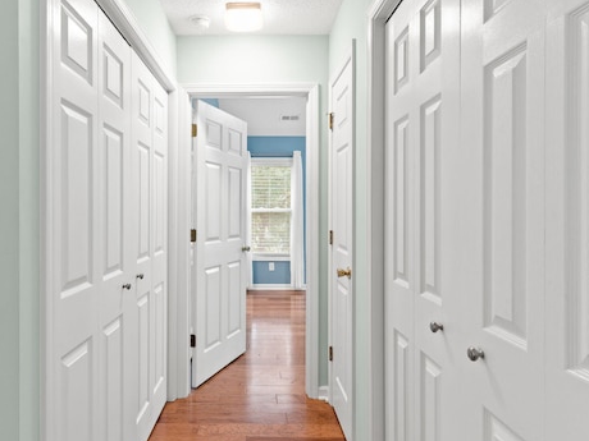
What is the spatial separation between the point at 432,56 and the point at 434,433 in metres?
1.10

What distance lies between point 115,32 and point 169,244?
1417 mm

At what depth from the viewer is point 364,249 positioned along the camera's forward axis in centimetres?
210

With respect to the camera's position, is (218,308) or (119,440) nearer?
(119,440)

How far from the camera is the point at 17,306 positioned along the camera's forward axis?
1057mm

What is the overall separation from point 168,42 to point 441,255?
7.21 ft

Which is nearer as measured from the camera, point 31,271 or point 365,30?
point 31,271

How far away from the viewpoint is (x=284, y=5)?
2.65 metres

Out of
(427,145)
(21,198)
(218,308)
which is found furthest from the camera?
(218,308)

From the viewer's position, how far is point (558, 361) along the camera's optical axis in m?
0.81

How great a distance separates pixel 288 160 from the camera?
7.20 metres

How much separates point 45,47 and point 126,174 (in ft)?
2.85

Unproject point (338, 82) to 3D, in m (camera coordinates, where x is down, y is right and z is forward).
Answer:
(-0.80, 0.25, 2.71)

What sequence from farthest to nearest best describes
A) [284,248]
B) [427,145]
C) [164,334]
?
[284,248] > [164,334] > [427,145]

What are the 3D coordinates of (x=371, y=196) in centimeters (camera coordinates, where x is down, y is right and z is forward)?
(-10, 31, 191)

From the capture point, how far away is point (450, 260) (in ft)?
4.11

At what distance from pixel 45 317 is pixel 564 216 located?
3.82ft

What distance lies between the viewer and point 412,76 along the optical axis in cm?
156

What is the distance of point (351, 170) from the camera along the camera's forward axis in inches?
91.2

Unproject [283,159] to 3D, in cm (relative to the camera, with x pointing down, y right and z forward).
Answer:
(-95, -18, 719)

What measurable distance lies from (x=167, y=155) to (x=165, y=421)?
160cm

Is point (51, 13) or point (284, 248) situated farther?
point (284, 248)

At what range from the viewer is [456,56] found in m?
1.21
